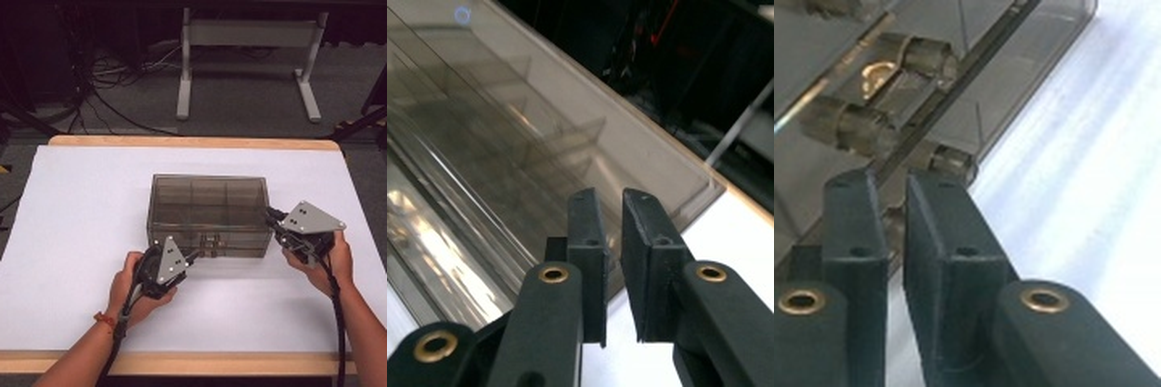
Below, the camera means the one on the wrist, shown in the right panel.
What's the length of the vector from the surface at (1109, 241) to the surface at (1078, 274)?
Approx. 1.3 centimeters.
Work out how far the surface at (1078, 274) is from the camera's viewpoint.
Approx. 15.2 centimeters.
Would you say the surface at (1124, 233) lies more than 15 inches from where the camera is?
No.
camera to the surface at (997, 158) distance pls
Approx. 18.3 centimeters.
